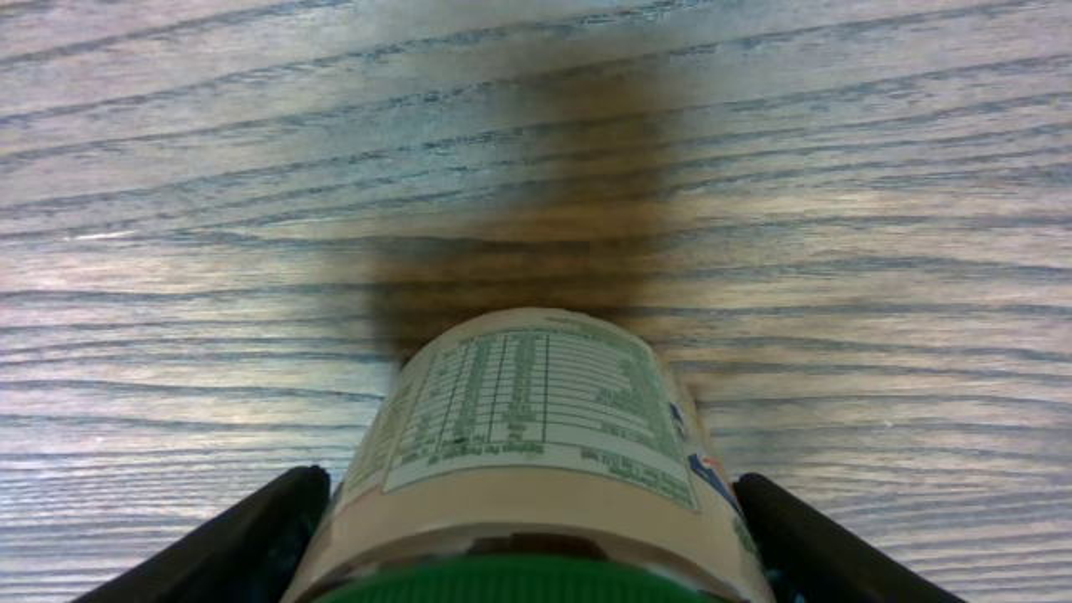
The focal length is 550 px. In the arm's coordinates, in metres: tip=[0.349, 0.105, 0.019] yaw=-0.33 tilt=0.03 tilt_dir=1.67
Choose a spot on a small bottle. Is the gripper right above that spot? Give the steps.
Small bottle: pixel (526, 402)
Spot straight below the gripper: (532, 414)
Gap right in the image ≈ 0.000 m
Gap up in the image ≈ 0.025 m
Image right, in the arm's axes = (cos(yaw), sin(yaw)) = (cos(-0.33), sin(-0.33)) = (0.946, -0.324)
Image up, in the arm's axes = (-sin(yaw), cos(yaw)) = (0.324, 0.946)
Move = gap right × image right + gap up × image up = 0.000 × (0.946, -0.324) + 0.025 × (0.324, 0.946) = (0.008, 0.024) m
Target = tip + move = (0.349, 0.105) + (0.008, 0.024) = (0.357, 0.129) m
Length of the move = √(0.008² + 0.024²) = 0.025 m
Lined up (within 0.02 m)? 0.025 ≥ 0.02, so no
